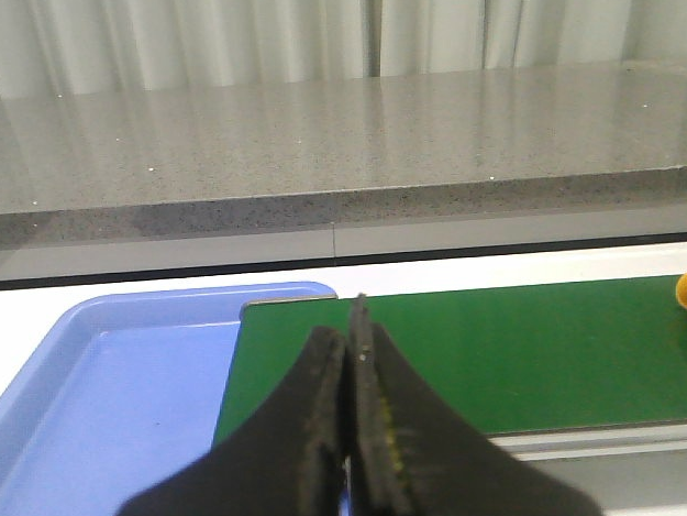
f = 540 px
Q: distance between the blue tray at [93, 392] and point [56, 409]?
(1) 3 cm
(2) 5 cm
Answer: 1
Work out whether point [424, 449] or point [56, 409] is the more distant one.
(1) point [424, 449]
(2) point [56, 409]
Answer: 2
Need depth of the blue tray at [93, 392] from the camera.
(1) 44 cm
(2) 25 cm
(3) 14 cm
Answer: 1
quick q: point [530, 313] farther from cam than point [41, 261]?
(1) Yes
(2) No
Answer: 2
Which is the more faraway one, point [154, 57] or point [514, 306]?
(1) point [514, 306]
(2) point [154, 57]
Answer: 2
From the camera, how far is point [322, 286]?
(1) 51 cm
(2) 34 cm
Answer: 1
Determine the distance from point [424, 449] to point [530, 313].
(1) 62 cm
(2) 35 cm
Answer: 2
